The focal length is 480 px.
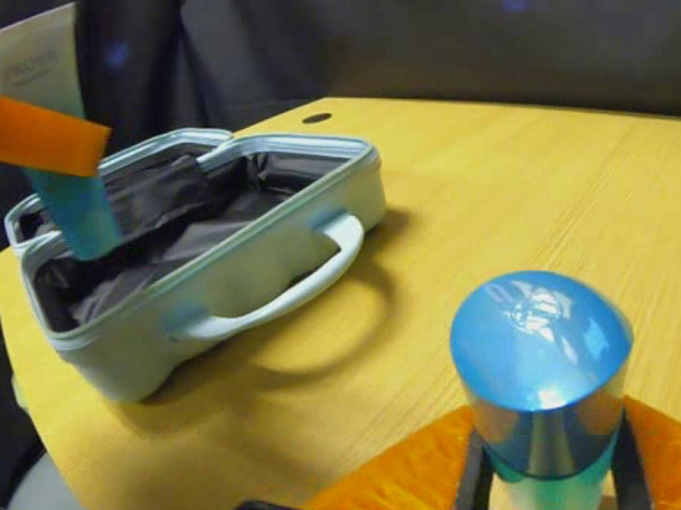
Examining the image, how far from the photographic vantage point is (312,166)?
486 millimetres

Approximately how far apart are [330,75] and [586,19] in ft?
1.800

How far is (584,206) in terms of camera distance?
15.47 inches

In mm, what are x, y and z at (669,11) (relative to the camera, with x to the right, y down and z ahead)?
(422, -391, 445)

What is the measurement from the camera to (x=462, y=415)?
13.4cm

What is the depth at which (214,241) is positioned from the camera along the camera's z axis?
48.9 centimetres

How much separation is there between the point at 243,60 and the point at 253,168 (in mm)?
689

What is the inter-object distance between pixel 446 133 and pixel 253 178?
0.285 meters

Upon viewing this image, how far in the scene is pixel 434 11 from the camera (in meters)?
0.693

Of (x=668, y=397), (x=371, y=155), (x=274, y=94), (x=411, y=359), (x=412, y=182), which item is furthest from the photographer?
(x=274, y=94)

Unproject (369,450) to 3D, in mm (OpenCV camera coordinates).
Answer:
(6, 125, 252)

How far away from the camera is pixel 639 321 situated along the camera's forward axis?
0.262 metres

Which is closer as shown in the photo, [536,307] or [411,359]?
[536,307]

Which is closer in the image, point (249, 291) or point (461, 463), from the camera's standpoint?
point (461, 463)

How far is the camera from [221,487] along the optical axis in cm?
25.3

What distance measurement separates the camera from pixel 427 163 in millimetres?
561

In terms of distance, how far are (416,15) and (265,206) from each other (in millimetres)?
482

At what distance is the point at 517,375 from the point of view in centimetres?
8.2

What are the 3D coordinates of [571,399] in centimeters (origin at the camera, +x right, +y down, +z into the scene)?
(3.9, 3.1, 7.5)

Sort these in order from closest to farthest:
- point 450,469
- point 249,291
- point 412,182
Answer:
point 450,469 < point 249,291 < point 412,182

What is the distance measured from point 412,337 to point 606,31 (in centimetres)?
57.7

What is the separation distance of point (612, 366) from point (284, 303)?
9.50 inches

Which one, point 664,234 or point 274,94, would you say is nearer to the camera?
point 664,234
